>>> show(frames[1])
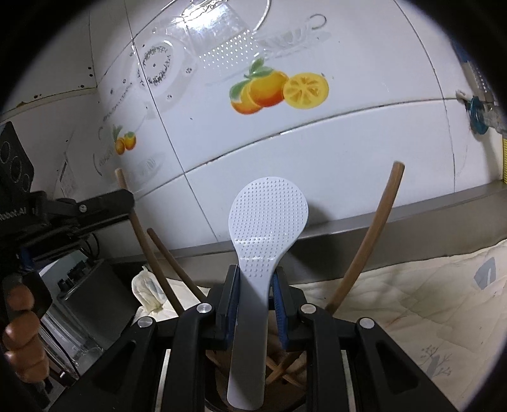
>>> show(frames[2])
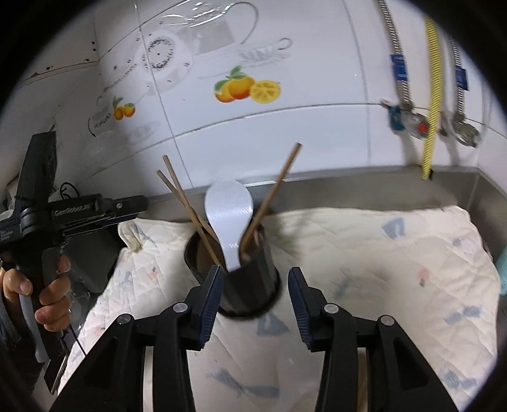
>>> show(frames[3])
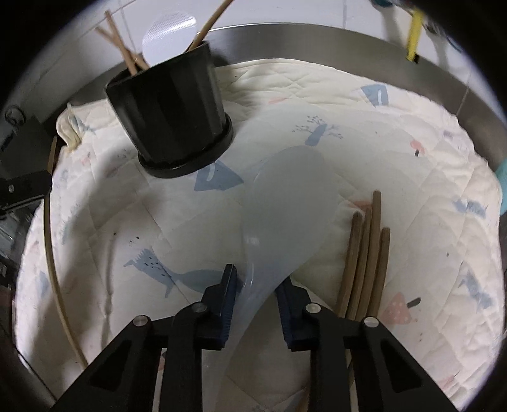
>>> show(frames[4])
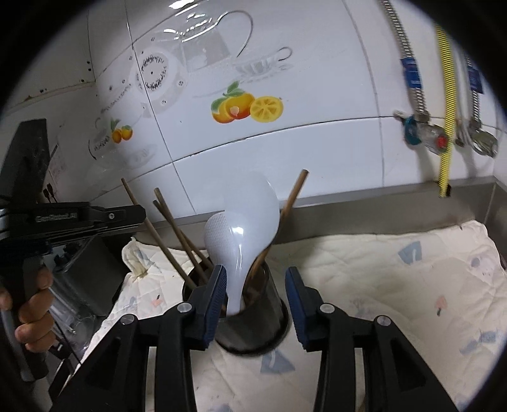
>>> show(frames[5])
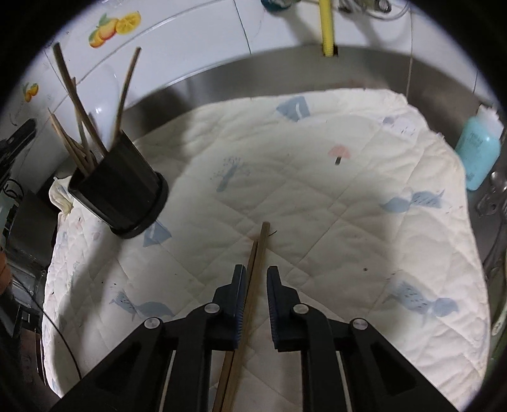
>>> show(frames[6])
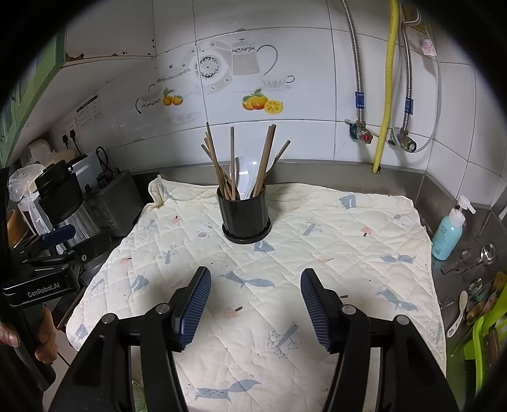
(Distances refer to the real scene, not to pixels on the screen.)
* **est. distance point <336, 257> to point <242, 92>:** 43 cm.
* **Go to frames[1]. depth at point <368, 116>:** 14 cm.
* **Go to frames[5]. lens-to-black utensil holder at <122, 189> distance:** 18 cm.
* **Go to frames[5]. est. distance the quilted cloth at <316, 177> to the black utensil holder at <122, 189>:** 22 cm.
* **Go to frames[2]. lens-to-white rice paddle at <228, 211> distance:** 25 cm.
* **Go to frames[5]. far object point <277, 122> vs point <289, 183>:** Point <277, 122>.
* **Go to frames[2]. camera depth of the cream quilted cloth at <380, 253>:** 27 cm.
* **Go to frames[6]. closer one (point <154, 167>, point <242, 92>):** Point <242, 92>.
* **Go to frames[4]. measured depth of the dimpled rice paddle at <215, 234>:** 23 cm.
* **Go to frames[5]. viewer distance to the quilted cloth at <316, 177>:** 20 cm.
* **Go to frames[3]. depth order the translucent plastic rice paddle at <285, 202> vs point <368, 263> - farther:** The translucent plastic rice paddle at <285, 202>.
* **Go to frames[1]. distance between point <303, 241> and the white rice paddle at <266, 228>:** 8 cm.
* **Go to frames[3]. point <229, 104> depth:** 23 cm.
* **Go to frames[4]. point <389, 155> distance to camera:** 22 cm.
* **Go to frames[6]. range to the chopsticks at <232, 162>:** 41 cm.
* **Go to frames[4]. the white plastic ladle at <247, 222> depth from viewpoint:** 20 cm.
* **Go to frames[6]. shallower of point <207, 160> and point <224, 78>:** Point <224, 78>.
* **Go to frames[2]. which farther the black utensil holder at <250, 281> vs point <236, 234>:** Point <236, 234>.
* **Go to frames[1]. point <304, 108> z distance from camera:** 16 cm.
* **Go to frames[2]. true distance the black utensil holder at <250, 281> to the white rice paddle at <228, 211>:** 9 cm.
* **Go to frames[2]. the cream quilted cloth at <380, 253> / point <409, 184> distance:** 14 cm.
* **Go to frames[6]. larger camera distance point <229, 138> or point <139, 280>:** Point <229, 138>.
